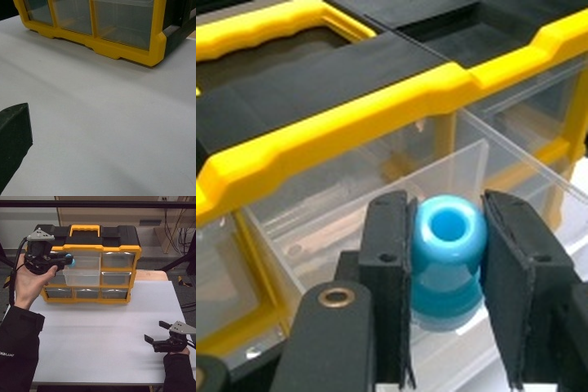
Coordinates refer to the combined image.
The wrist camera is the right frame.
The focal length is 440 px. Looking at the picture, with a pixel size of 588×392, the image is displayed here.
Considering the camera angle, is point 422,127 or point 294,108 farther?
point 422,127

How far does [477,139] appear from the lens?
224mm

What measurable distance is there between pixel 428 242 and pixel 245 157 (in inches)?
4.02

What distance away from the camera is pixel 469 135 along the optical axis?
0.229 metres

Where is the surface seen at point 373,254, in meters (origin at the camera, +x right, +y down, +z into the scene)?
(-0.003, 0.011, 0.080)

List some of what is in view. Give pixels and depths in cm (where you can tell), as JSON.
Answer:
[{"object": "pulled-out clear drawer", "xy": [536, 198]}, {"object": "small blue spool", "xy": [447, 259], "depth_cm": 9.3}]

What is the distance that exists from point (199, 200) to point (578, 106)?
0.253 meters

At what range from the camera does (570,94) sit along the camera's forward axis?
29.8 centimetres

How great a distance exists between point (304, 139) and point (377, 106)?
0.037 m

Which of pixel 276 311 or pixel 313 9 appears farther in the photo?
pixel 313 9

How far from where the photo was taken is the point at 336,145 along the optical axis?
7.61 inches

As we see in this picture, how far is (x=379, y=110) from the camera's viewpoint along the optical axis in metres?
0.197

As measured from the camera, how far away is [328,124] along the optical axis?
0.187 metres

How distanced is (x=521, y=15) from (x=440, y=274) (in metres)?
0.220

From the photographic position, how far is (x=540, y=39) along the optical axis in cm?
24.6

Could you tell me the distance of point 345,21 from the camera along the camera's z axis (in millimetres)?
270

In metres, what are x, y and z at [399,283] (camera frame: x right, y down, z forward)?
(0.001, 0.015, 0.076)

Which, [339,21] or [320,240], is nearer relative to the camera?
[320,240]
